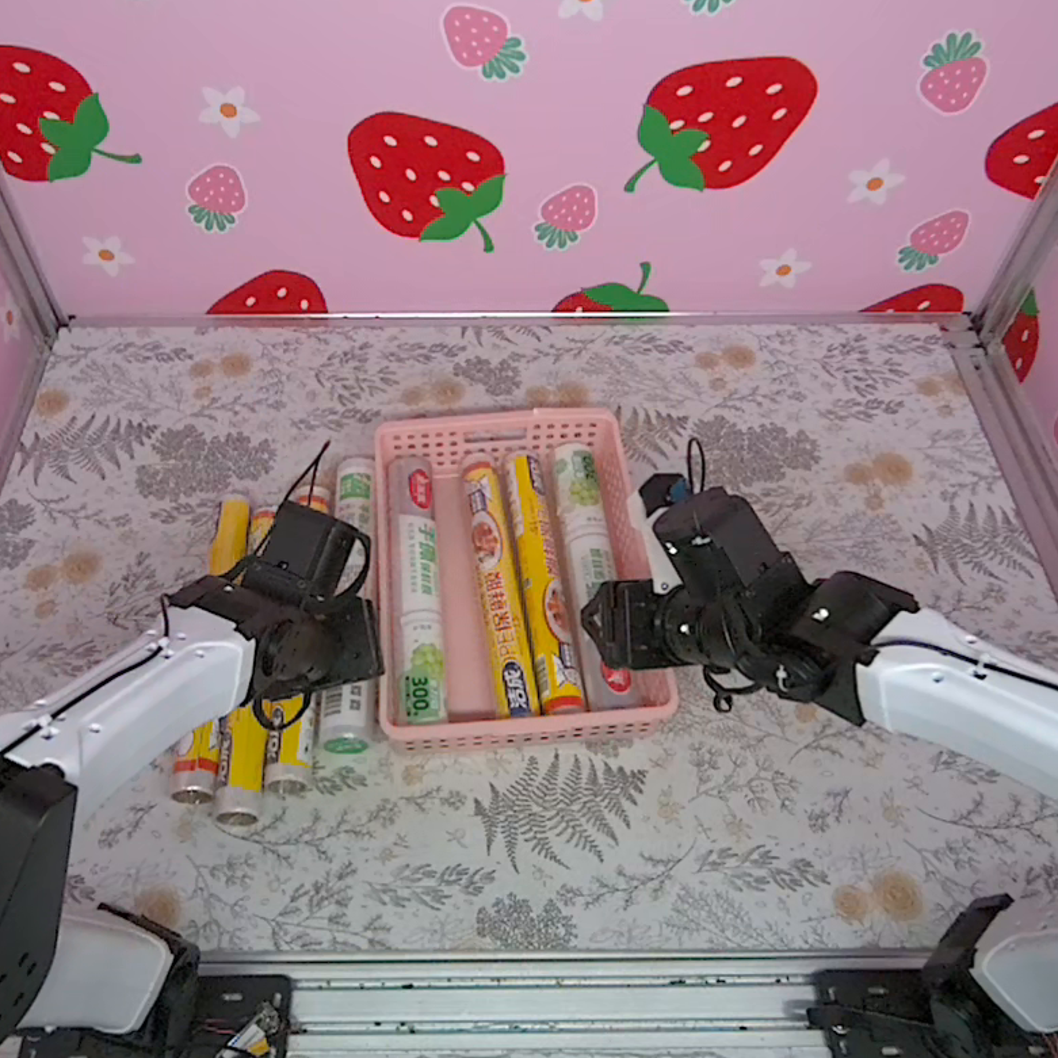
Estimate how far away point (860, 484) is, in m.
1.086
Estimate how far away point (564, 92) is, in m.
1.037
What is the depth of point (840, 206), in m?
1.153
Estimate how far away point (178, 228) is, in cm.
116.1
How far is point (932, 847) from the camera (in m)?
0.843
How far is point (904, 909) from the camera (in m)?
0.812
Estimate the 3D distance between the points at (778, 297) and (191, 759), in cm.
87.5
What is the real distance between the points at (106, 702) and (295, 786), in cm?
38.1
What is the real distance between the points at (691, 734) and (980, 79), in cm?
73.4
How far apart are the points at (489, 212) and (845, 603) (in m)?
0.690
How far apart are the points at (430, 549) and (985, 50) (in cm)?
75.4
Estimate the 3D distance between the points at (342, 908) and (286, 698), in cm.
18.0
